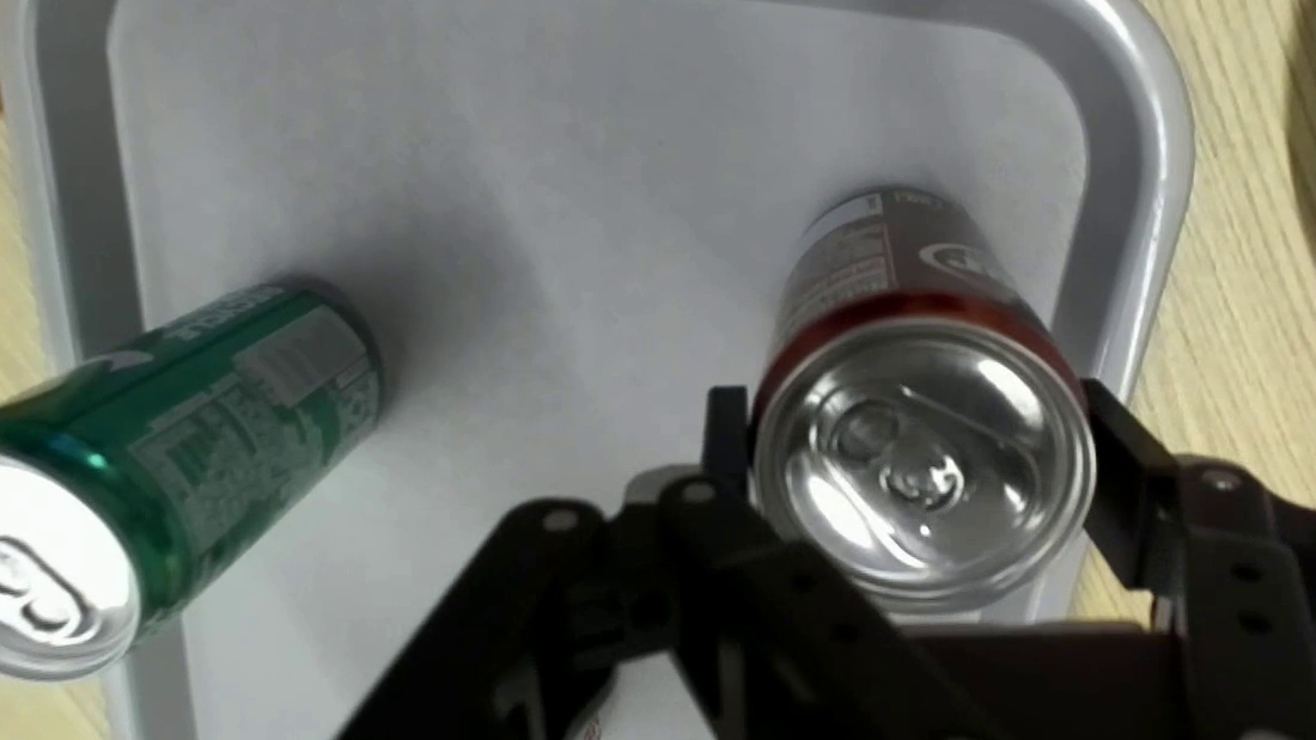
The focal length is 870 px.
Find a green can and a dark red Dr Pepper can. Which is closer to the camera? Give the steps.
Green can: pixel (259, 397), depth ≈ 18.9 cm
Dark red Dr Pepper can: pixel (893, 263), depth ≈ 15.6 cm
Compare the depths: 15.6 < 18.9
Answer: dark red Dr Pepper can
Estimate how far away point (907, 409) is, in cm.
14.1
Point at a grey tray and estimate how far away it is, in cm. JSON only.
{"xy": [510, 133], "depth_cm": 22.7}
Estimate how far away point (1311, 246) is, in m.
0.216
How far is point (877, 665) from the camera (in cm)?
7.9
